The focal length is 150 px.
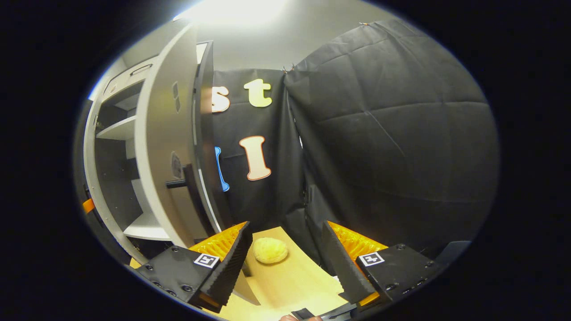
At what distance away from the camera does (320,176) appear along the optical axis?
0.873m

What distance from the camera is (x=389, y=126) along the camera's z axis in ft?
1.392

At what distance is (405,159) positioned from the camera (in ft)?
1.284

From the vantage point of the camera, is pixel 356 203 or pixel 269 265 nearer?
pixel 269 265

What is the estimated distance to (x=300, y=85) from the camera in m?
0.864

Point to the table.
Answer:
(285,285)

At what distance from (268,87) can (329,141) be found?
0.693m

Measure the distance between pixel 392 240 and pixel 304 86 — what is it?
1142 millimetres

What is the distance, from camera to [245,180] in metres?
0.890

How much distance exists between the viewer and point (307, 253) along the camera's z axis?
921mm

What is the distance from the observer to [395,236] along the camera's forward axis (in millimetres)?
435

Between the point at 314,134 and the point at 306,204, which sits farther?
the point at 306,204

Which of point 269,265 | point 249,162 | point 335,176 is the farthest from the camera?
point 249,162

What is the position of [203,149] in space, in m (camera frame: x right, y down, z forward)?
(-0.205, -0.040, 0.306)

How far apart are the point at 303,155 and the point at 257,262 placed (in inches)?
32.59

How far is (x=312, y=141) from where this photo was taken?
2.913 ft

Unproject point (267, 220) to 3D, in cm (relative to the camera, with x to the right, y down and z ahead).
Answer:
(-14.3, 46.6, 97.3)

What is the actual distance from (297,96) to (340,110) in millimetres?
430
